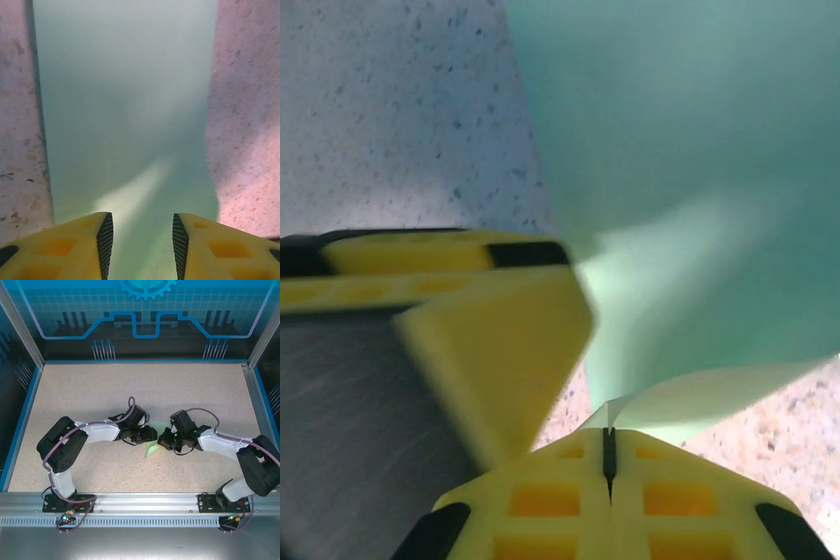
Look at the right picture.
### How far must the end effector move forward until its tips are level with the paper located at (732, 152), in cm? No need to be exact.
3

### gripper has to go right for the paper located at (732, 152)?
Yes.

